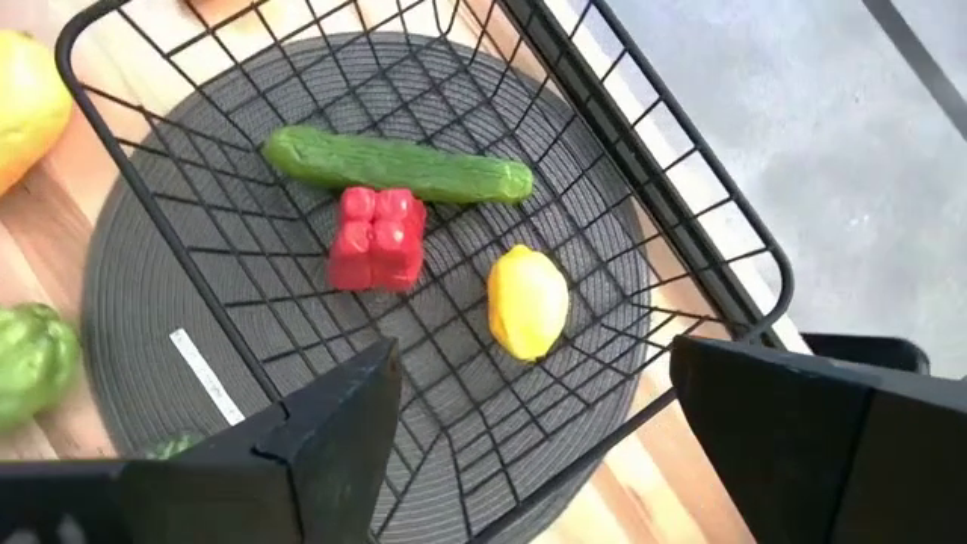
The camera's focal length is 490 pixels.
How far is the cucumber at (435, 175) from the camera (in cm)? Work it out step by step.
Physical size ≈ 17.0 cm
Edge pixels: (260, 148), (530, 190)
Size in the image = √((530 - 260)² + (190 - 148)²) = 273 px
Distance = focal length × physical size / size in the image = 490 × 17.0 / 273 = 30.5 cm
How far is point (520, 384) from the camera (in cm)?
33.5
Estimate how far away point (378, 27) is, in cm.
32.6
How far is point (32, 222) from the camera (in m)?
0.32
